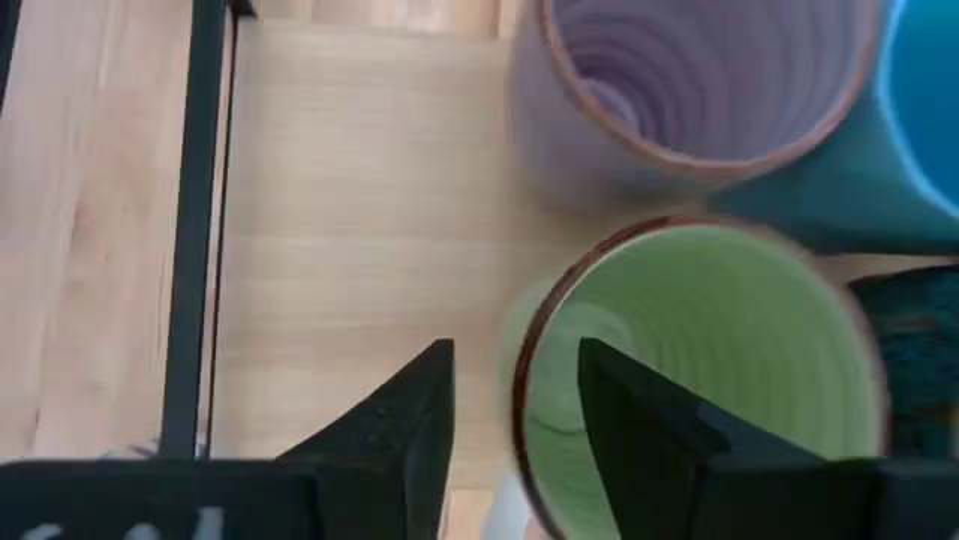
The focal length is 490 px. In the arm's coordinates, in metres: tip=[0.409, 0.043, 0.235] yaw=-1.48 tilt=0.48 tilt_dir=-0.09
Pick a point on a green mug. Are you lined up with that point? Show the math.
Green mug: at (705, 306)
Going straight down, the gripper lands at: (522, 354)
Offset right in the image ≈ 0.057 m
Offset up in the image ≈ 0.012 m
Image right, in the arm's axes = (cos(yaw), sin(yaw)) = (cos(-1.48), sin(-1.48)) = (0.091, -0.996)
Image up, in the arm's axes = (-sin(yaw), cos(yaw)) = (0.996, 0.091)
Move = offset right × image right + offset up × image up = 0.057 × (0.091, -0.996) + 0.012 × (0.996, 0.091) = (0.017, -0.056) m
New position = tip + move = (0.409, 0.043) + (0.017, -0.056) = (0.426, -0.013) m
Length of the move = √(0.017² + (-0.056)²) = 0.059 m
Lined up (within 0.02 m)? 0.059 ≥ 0.02, so no
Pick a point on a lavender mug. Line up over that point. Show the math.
Lavender mug: at (675, 95)
Going straight down, the gripper lands at: (522, 354)
Offset right in the image ≈ 0.070 m
Offset up in the image ≈ 0.091 m
Image right, in the arm's axes = (cos(yaw), sin(yaw)) = (cos(-1.48), sin(-1.48)) = (0.091, -0.996)
Image up, in the arm's axes = (-sin(yaw), cos(yaw)) = (0.996, 0.091)
Move = offset right × image right + offset up × image up = 0.070 × (0.091, -0.996) + 0.091 × (0.996, 0.091) = (0.097, -0.061) m
New position = tip + move = (0.409, 0.043) + (0.097, -0.061) = (0.506, -0.018) m
Length of the move = √(0.097² + (-0.061)²) = 0.115 m
Already lined up (within 0.02 m)? 0.115 ≥ 0.02, so no
